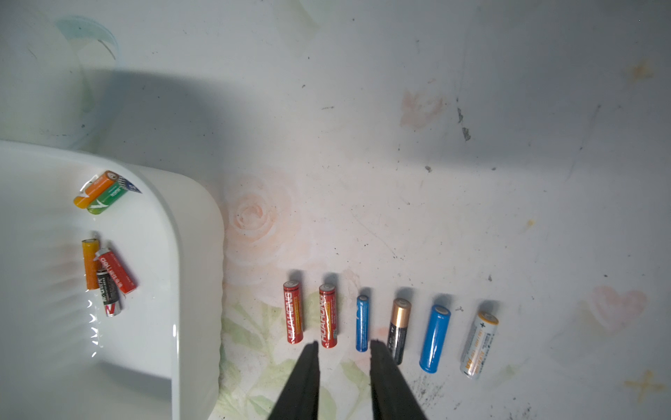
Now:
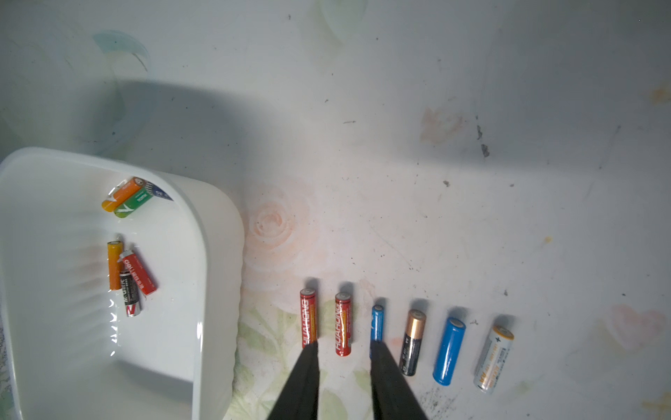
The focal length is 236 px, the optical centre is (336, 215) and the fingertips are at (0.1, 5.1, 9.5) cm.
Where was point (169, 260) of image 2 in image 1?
[147, 257]
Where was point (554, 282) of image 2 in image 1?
[537, 266]
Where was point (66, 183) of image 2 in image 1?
[32, 179]
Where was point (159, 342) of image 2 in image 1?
[142, 342]
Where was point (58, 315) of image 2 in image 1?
[35, 316]
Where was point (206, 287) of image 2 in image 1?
[178, 282]
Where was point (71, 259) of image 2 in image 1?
[42, 259]
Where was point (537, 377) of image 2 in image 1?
[522, 361]
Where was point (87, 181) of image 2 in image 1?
[57, 176]
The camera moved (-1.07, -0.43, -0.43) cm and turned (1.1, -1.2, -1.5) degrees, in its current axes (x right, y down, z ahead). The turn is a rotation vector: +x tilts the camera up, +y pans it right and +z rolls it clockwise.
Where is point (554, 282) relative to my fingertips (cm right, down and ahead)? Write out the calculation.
In image 1: (537, 266)
Lens distortion: small
With the camera's turn undone = (537, 266) rotated by (-1.1, 1.2, 1.5) degrees = (545, 277)
Shift in x = 545 - 554 = -9 px, too small to triangulate
Depth ≈ 17.5 cm
Right of the camera ≈ 16.3 cm
Down from the camera ≈ 4.7 cm
Offset = (right, down, depth) - fingertips = (16.3, 4.7, 17.5) - (0.1, 5.1, 9.5) = (16.2, -0.4, 8.0) cm
Is that point where the fingertips would close? no
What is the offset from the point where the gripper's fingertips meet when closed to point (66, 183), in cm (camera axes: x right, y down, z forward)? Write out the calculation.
In image 1: (32, 179)
Lens distortion: small
With the camera's turn undone = (32, 179) rotated by (-1.1, 1.2, 1.5) degrees = (47, 177)
Shift in x = 47 - 66 = -19 px
Pixels from centre = 47 - 336 = -289 px
Depth = (focal length × move right - pixels from centre × move ahead) / shift = (236 × (-1.07) - (-289) × (-0.43)) / (-19) = (-252.52 - 124.27) / (-19) = -376.79 / (-19) = 19.8 cm
Right of the camera ≈ -22.7 cm
Down from the camera ≈ -2.5 cm
Offset = (right, down, depth) - fingertips = (-22.7, -2.5, 19.8) - (0.1, 5.1, 9.5) = (-22.8, -7.6, 10.3) cm
Is that point where the fingertips would close? no
